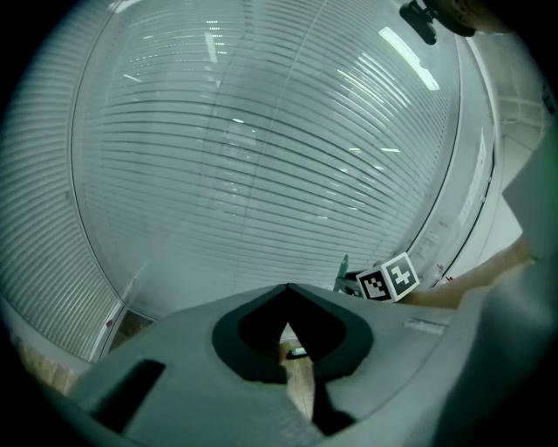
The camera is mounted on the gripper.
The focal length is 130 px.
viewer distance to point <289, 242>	33.8 cm
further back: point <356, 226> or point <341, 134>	point <356, 226>
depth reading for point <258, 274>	37.5 cm
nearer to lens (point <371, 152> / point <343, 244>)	point <371, 152>
